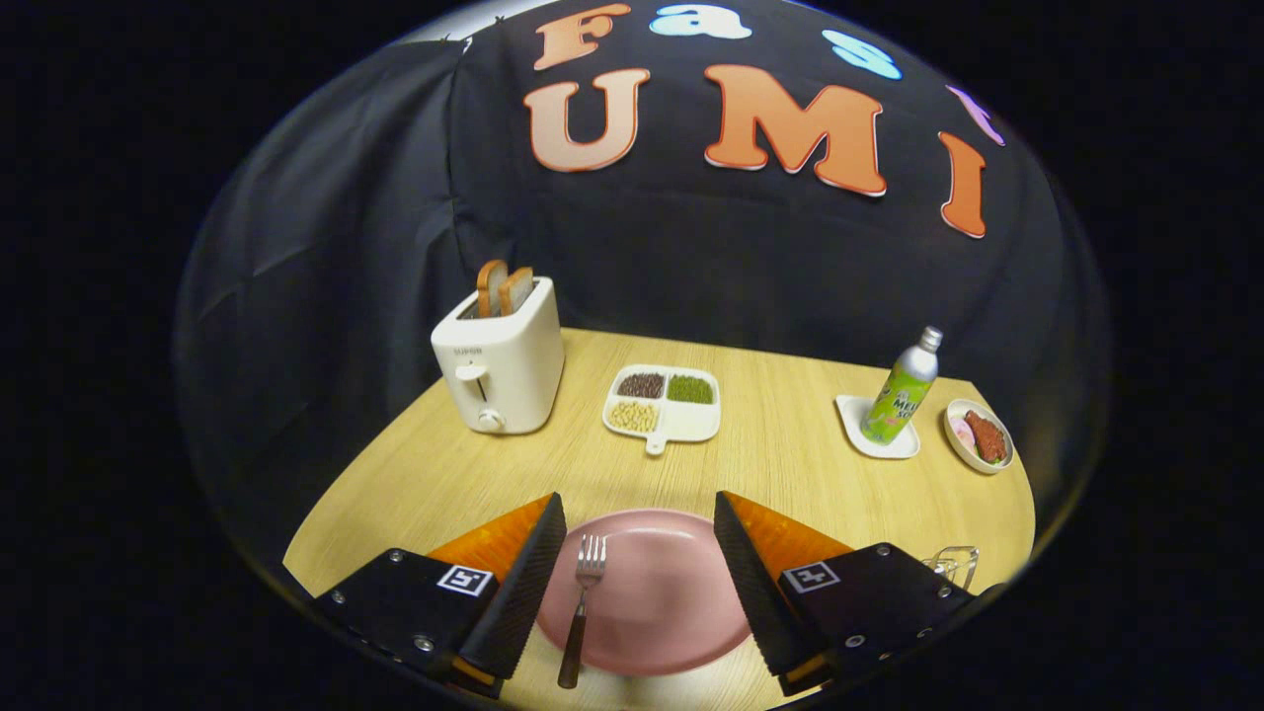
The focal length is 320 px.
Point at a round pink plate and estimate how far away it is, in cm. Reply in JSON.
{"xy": [661, 592], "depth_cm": 21.5}
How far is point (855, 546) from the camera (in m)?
0.236
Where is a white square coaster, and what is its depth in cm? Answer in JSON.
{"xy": [856, 419], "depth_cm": 41.3}
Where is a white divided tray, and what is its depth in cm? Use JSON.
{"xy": [664, 405], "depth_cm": 44.6}
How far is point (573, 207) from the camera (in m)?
0.620
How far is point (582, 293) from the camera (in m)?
0.757
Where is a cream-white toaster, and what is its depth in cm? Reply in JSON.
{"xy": [500, 370], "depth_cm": 32.3}
